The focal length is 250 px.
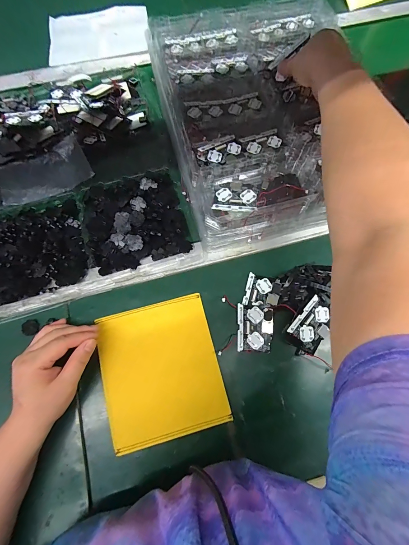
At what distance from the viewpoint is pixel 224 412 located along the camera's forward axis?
0.327 m

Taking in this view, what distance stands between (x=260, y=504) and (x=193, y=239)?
0.304m

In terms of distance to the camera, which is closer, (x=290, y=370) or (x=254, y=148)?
(x=290, y=370)

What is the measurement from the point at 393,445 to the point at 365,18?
0.827m

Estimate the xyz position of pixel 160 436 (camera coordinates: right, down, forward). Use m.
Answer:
(-0.055, 0.207, 0.318)

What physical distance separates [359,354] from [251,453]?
9.08 inches

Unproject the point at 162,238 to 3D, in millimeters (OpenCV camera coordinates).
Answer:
(-63, -51, 383)

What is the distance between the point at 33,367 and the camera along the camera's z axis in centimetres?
27.4

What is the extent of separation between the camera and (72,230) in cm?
38.9

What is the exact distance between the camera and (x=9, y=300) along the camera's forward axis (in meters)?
0.346

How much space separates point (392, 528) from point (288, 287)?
0.908 ft

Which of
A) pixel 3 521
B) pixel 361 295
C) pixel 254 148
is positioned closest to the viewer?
pixel 361 295

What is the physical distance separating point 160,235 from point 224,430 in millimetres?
280

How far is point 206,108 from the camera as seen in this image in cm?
41.7

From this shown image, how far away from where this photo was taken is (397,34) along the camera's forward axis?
2.449ft

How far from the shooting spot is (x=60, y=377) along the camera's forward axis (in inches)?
11.33

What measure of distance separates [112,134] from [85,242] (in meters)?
0.213

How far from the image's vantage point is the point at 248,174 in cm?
37.3

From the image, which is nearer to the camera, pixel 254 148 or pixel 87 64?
pixel 254 148

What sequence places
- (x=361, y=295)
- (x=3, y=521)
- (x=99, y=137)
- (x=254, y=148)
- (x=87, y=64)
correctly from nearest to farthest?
(x=361, y=295) → (x=3, y=521) → (x=254, y=148) → (x=99, y=137) → (x=87, y=64)

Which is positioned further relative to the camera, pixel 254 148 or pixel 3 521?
pixel 254 148

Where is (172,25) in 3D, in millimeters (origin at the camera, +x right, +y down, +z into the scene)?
(-59, -456, 466)

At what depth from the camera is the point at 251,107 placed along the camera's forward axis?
41.9 cm
